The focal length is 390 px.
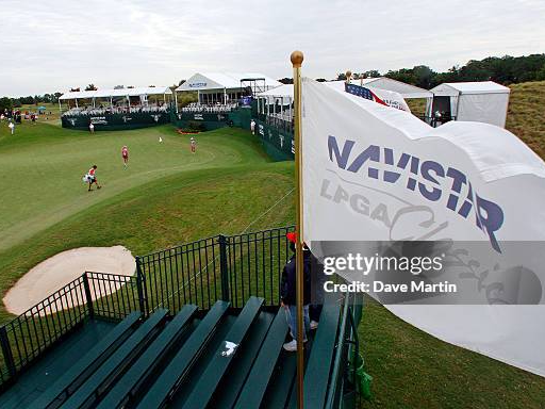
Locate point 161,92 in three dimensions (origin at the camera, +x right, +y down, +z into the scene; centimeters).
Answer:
(-1481, -1494, 5177)

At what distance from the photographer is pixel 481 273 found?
2717 mm

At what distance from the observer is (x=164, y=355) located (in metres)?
5.86

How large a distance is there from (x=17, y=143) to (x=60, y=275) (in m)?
35.4

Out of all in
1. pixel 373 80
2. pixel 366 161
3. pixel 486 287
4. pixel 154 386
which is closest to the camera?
pixel 486 287

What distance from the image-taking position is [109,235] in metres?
12.8

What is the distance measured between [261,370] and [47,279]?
8.22 meters

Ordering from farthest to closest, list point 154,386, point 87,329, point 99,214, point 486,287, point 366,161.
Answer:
point 99,214, point 87,329, point 154,386, point 366,161, point 486,287

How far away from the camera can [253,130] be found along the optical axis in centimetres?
3636

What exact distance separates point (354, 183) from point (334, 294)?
3499 millimetres

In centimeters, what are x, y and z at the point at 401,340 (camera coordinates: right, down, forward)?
(223, 235, 697)

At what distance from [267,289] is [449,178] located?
621cm

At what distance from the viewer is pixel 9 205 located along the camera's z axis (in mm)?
17806

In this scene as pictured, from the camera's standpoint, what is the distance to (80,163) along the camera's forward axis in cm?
2670

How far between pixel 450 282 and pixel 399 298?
411 mm

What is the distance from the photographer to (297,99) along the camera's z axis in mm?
3179

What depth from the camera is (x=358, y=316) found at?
20.7 feet

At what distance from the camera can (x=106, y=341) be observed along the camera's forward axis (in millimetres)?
6600

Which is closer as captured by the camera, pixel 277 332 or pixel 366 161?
pixel 366 161

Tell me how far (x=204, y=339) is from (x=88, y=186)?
1673 cm

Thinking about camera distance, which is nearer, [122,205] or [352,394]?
[352,394]

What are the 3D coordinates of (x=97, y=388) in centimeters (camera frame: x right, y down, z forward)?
(-241, 252, 531)

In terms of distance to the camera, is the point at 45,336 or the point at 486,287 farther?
the point at 45,336
